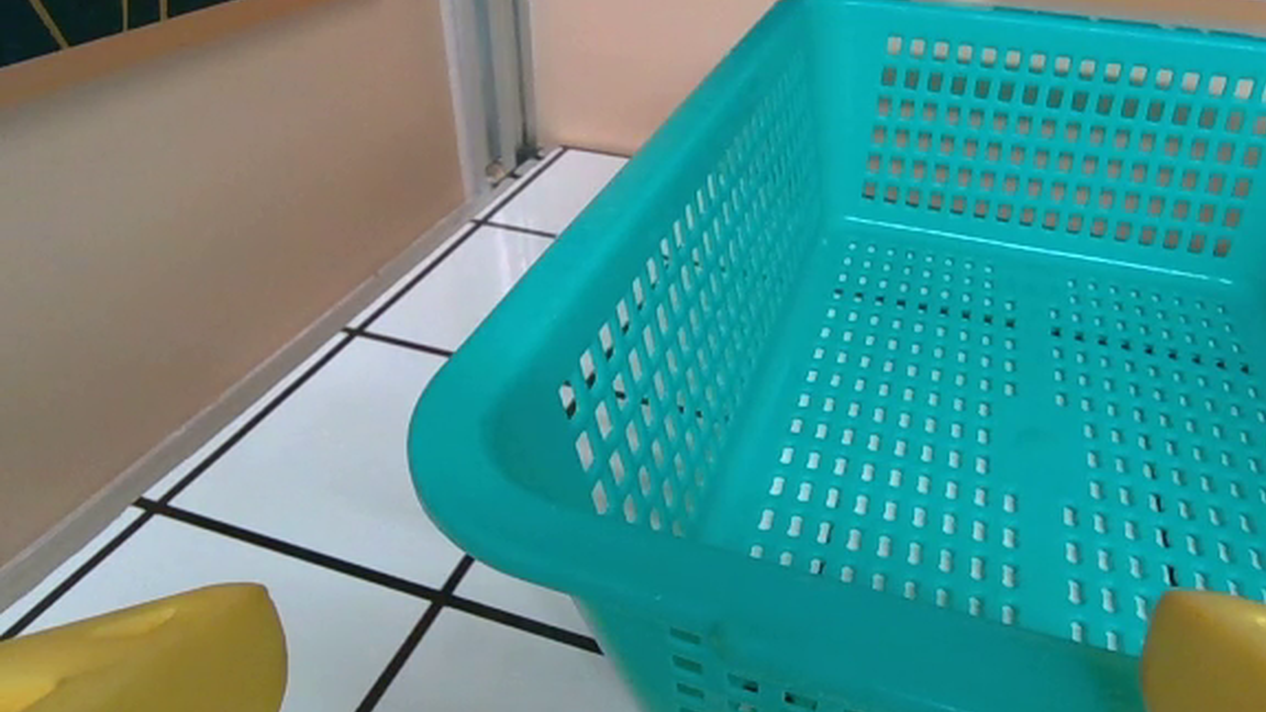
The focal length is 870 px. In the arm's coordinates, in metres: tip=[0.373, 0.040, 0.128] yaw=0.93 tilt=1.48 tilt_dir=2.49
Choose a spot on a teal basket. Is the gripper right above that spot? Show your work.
Teal basket: pixel (979, 330)
Spot straight below the gripper: below the picture
Error right in the picture ≈ 0.117 m
Error up in the picture ≈ 0.237 m
Picture right, in the arm's axes = (cos(yaw), sin(yaw)) = (cos(0.93), sin(0.93)) = (0.598, 0.802)
Picture up, in the arm's axes = (-sin(yaw), cos(yaw)) = (-0.802, 0.598)
Move = error right × picture right + error up × picture up = 0.117 × (0.598, 0.802) + 0.237 × (-0.802, 0.598) = (-0.120, 0.236) m
New position = tip + move = (0.373, 0.040) + (-0.120, 0.236) = (0.253, 0.276) m
Length of the move = √((-0.120)² + 0.236²) = 0.265 m
Lined up (within 0.02 m)? 0.265 ≥ 0.02, so no
